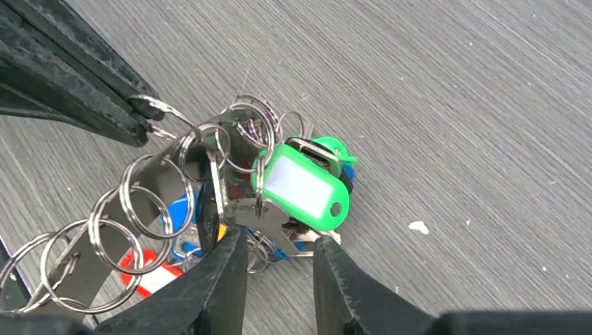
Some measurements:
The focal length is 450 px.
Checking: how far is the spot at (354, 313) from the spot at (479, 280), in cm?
Looks like 18.0 centimetres.
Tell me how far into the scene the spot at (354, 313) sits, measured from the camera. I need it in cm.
About 7.9 centimetres from the camera.
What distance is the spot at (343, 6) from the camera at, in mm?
313 millimetres from the camera.
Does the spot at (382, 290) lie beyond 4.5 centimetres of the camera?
yes
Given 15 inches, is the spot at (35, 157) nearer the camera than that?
yes
